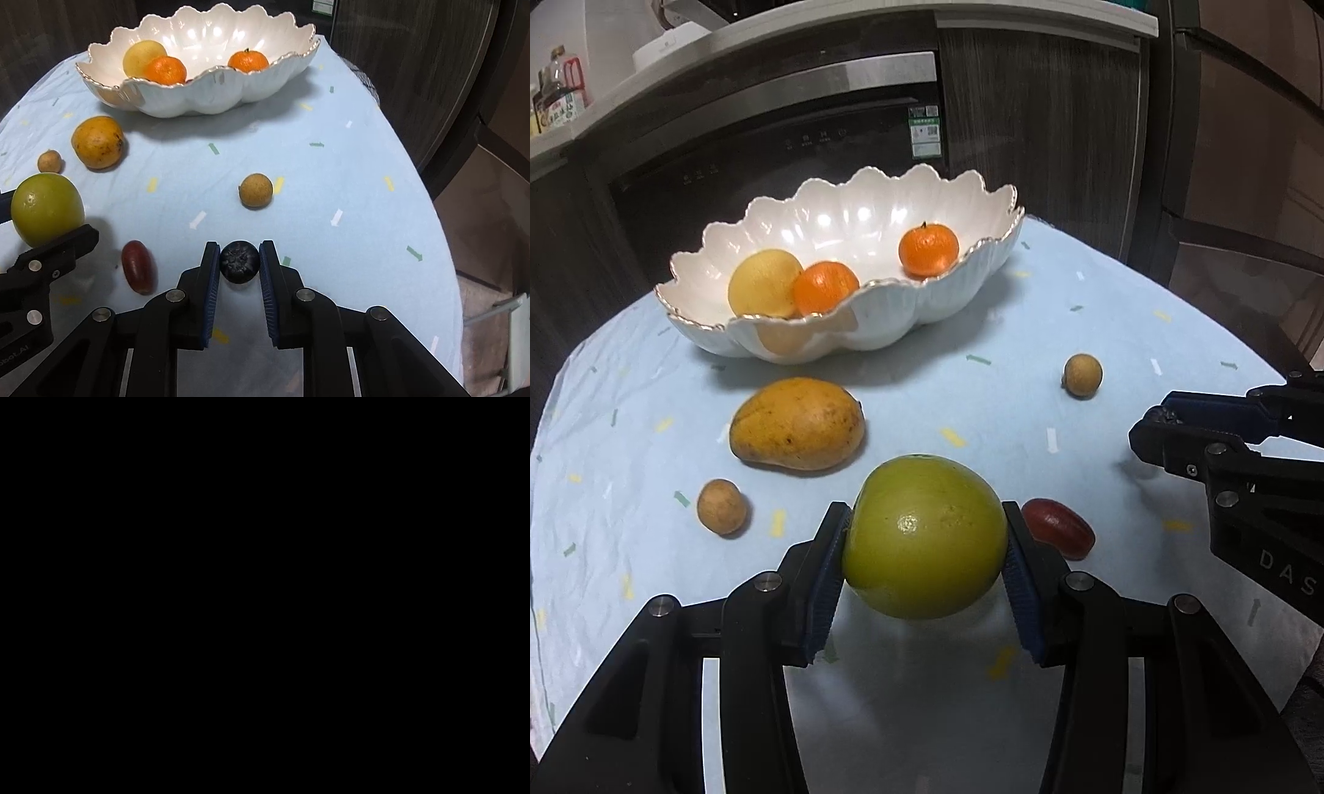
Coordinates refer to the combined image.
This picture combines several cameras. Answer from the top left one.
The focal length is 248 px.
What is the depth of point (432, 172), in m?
0.482
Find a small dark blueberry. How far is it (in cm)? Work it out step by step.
Position in the image: (238, 260)
Edge pixels: (239, 240), (239, 284)
Size in pixels = 284 - 240 = 44 px
Real size: about 2.2 cm
Depth = focal length * real size / size in pixels = 248 * 2.2 / 44 = 12.4 cm
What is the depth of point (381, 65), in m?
0.418
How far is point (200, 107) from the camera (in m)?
0.199
